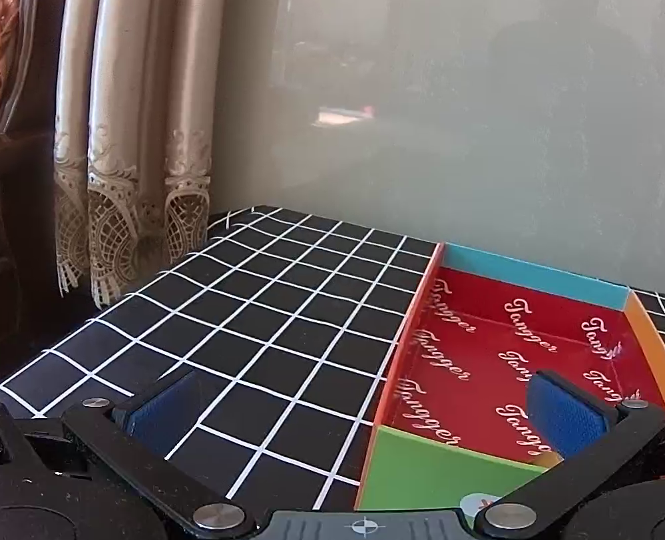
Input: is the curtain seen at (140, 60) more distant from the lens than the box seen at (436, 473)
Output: yep
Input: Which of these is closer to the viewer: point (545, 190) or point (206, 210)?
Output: point (545, 190)
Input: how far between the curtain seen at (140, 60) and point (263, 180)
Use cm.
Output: about 23.2 centimeters
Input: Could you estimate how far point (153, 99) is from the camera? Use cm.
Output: about 55.8 centimeters
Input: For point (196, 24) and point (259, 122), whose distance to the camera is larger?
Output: point (259, 122)
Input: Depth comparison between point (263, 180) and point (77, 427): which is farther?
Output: point (263, 180)
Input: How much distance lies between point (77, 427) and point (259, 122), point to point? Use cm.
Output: about 59.5 centimeters
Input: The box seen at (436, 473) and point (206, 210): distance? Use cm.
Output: about 52.6 centimeters
